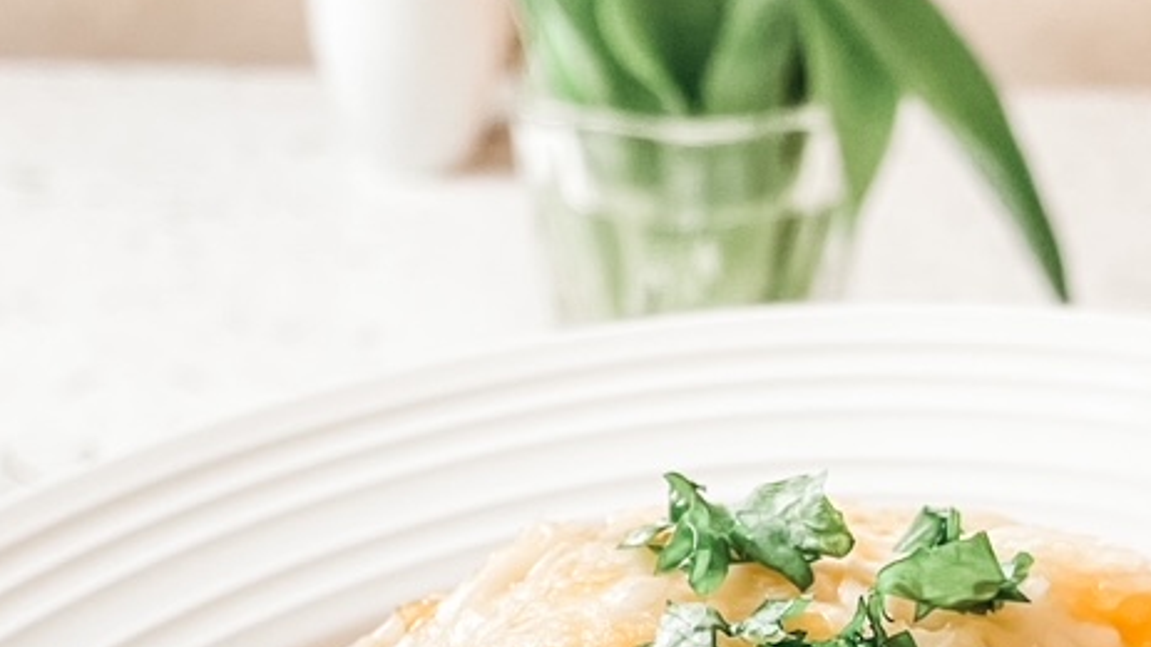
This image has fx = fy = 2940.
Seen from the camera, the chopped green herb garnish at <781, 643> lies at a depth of 24.8 cm.
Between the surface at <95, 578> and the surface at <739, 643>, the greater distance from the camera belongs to the surface at <95, 578>.
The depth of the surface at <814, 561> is 26.2 cm.
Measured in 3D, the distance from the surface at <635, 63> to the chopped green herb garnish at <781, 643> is 13.5 cm.
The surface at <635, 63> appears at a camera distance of 36.4 cm.
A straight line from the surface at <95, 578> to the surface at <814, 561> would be 10.0 cm long.
